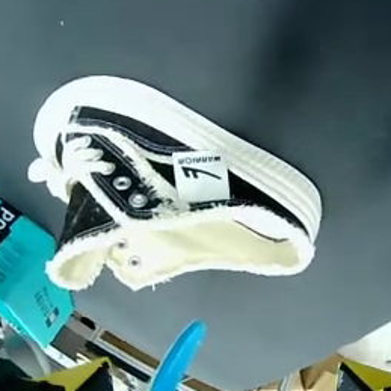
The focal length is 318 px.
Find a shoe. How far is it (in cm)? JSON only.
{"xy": [171, 198], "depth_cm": 19.4}
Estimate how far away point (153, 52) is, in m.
0.198
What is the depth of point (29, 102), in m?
0.283
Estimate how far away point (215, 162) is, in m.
0.206
